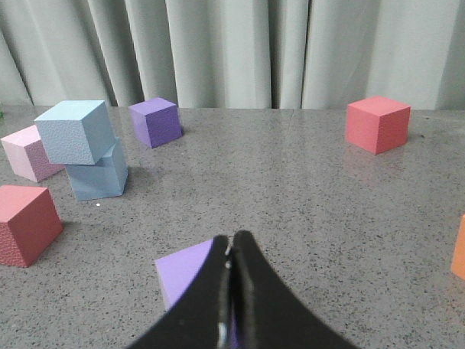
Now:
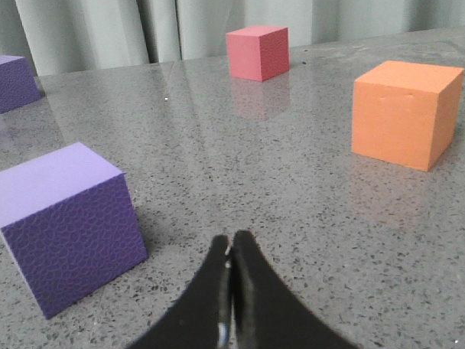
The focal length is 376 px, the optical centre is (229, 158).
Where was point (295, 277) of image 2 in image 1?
out of view
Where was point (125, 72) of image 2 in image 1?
[249, 116]
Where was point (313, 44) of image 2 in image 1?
[436, 109]
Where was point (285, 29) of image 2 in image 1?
[407, 108]
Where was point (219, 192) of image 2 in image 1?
[321, 285]
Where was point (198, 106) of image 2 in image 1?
[311, 175]
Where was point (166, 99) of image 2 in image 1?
[283, 160]
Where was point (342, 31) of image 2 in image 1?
out of view
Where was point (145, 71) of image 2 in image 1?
[267, 119]
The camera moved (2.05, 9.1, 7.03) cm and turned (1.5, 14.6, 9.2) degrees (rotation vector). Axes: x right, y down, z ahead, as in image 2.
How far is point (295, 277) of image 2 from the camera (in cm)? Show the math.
Match in image 1: out of view, so can't triangulate
Depth ≈ 20.3 cm
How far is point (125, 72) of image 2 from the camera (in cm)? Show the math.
Match in image 1: (249, 116)
Lens distortion: small
Corrected for the turn = (249, 116) rotated by (-1.5, -14.6, -9.2) degrees = (146, 130)
Shift in y = 130 − 72 = 58 px
Pixels from centre = 130 − 158 = -28 px
Depth = (focal length × move down − pixels from centre × move ahead) / shift = (376 × 9.1 − (-28) × 7.03) / 58 = (3421.6 − (-196.84)) / 58 = 3618.44 / 58 = 62.4 cm
